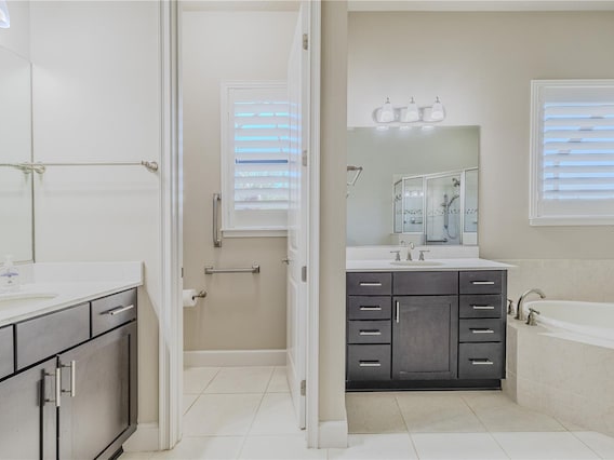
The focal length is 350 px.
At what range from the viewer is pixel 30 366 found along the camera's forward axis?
3.91 feet

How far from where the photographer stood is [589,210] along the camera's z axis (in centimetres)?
305

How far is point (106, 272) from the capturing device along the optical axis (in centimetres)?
179

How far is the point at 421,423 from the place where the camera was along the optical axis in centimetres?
210

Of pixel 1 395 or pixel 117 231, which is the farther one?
pixel 117 231

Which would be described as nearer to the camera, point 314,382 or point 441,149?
point 314,382

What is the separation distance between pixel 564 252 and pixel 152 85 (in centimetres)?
338

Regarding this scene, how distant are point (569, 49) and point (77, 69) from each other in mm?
3696

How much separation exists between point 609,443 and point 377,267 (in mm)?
1538

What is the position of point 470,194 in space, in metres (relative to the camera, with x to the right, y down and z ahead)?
(1.40, -0.30, 3.04)

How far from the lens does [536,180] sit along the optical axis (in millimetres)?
3029

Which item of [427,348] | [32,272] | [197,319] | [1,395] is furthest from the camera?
[197,319]

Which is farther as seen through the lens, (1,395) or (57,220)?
(57,220)

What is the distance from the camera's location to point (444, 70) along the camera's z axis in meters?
3.02

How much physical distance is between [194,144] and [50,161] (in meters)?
1.25

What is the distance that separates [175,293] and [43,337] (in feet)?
2.11

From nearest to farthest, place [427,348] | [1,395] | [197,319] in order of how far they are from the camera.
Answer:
[1,395]
[427,348]
[197,319]

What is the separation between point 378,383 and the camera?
2.56 m

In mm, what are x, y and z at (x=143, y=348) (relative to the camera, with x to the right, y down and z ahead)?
(-844, 610, 1812)

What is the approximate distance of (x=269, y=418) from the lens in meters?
2.12

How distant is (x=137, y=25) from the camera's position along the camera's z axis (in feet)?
5.80

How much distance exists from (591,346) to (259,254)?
7.46ft

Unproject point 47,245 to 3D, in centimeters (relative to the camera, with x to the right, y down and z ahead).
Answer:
(-131, 8, 177)
